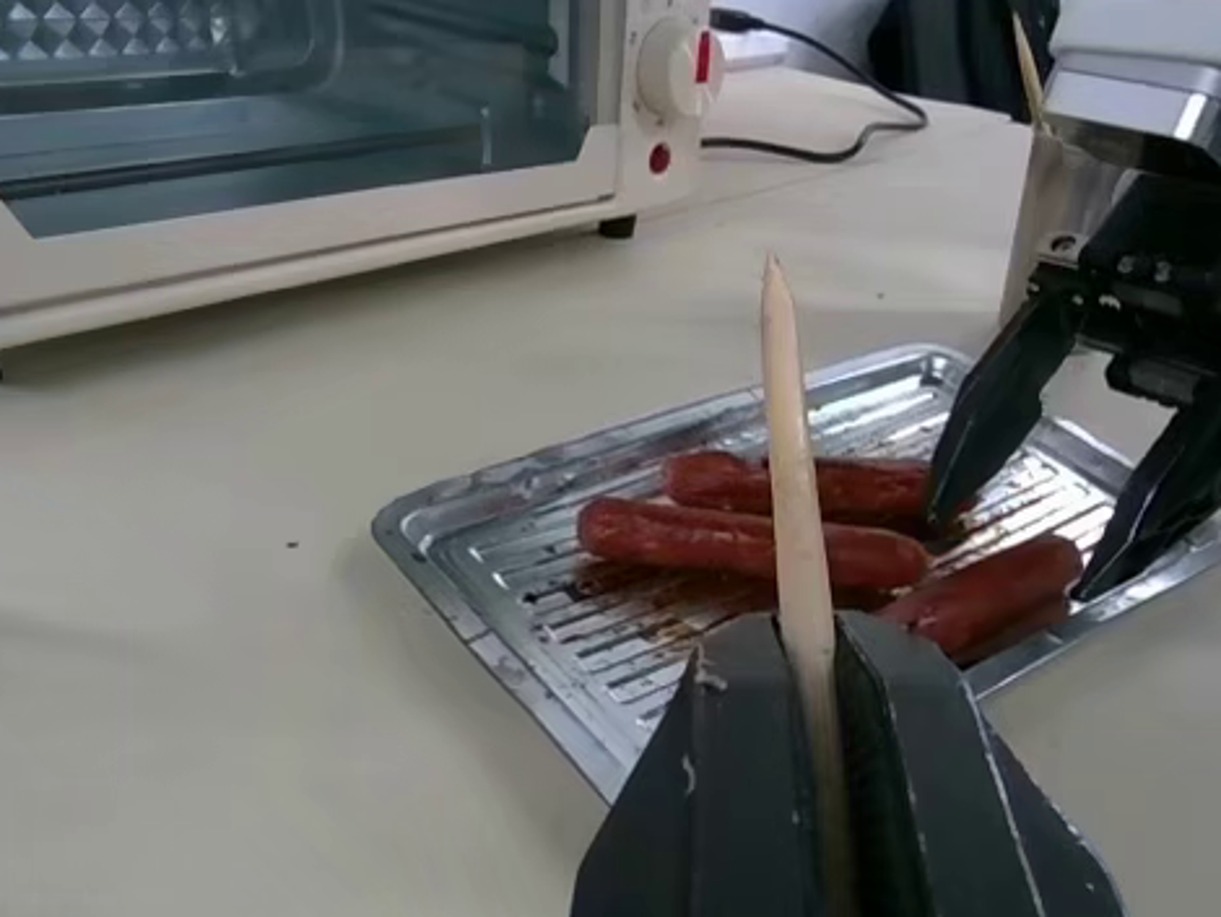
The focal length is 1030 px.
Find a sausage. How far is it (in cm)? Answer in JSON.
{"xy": [965, 609], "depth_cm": 25.0}
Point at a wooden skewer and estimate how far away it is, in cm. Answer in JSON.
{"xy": [801, 609], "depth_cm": 9.8}
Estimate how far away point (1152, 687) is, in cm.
25.0
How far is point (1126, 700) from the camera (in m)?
0.244
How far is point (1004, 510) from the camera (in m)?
0.310
